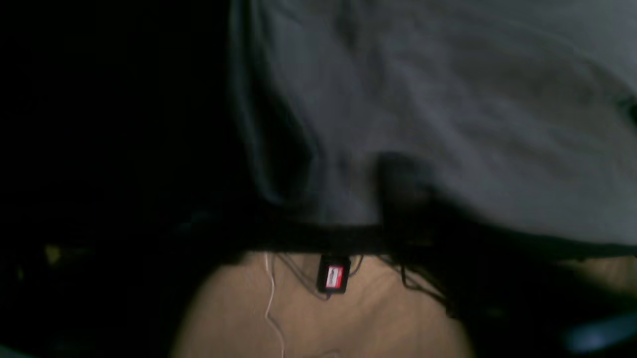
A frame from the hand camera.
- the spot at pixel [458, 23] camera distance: 138 mm
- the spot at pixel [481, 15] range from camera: 140 mm
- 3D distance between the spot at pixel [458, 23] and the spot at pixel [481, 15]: 15 mm
